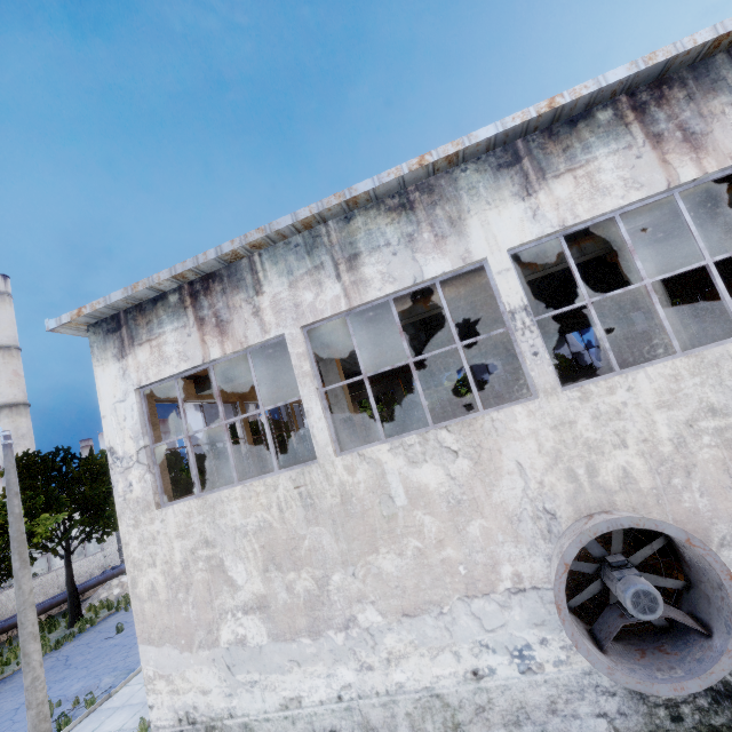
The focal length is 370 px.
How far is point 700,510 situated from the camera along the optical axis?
213 inches

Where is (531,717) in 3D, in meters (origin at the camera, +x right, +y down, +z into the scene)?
(2.55, 5.42, 5.64)

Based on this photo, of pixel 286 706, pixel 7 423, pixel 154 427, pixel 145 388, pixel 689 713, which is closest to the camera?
pixel 689 713

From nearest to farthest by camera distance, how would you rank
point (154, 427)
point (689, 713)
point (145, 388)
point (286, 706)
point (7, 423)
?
point (689, 713) → point (286, 706) → point (145, 388) → point (154, 427) → point (7, 423)

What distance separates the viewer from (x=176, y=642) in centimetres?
720

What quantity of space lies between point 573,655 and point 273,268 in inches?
333

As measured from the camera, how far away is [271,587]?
6859mm

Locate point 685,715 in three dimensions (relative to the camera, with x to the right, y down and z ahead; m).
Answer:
(4.54, 4.96, 5.20)

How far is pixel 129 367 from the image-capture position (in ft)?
26.8

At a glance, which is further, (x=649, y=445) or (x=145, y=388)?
(x=145, y=388)

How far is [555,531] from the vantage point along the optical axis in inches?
230

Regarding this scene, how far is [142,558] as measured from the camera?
759 centimetres

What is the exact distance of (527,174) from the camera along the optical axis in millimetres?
6531

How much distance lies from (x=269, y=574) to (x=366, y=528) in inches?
83.5

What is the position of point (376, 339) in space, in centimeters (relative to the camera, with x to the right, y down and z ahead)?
(56, -138, 1883)

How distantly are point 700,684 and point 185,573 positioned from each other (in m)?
8.29

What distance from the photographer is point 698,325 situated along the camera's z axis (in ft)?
61.7

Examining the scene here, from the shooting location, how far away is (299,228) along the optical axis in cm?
731

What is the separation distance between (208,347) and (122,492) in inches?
144

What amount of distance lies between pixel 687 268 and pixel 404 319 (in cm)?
569

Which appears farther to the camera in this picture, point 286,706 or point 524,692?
point 286,706

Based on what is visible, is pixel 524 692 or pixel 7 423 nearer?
pixel 524 692

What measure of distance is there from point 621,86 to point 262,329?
761 centimetres
